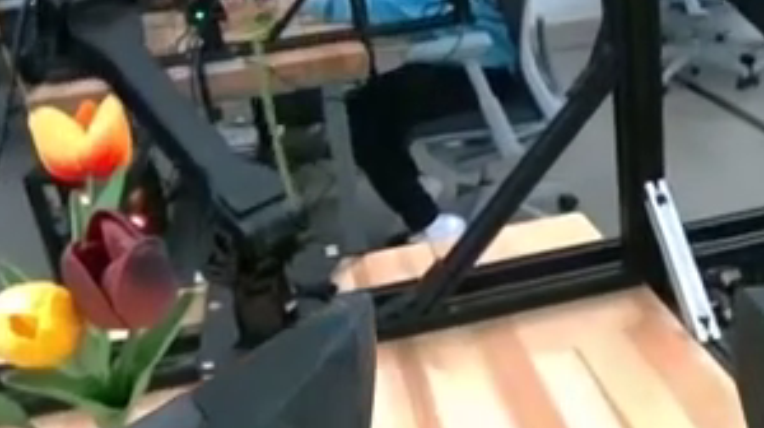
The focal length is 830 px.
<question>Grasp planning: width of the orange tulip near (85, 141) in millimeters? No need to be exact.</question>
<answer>It measures about 47 mm.</answer>
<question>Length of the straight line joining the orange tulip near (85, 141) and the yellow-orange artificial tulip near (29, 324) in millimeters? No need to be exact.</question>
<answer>Best guess: 172 mm.</answer>
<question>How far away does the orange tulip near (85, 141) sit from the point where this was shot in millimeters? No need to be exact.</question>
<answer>Estimated at 432 mm.</answer>
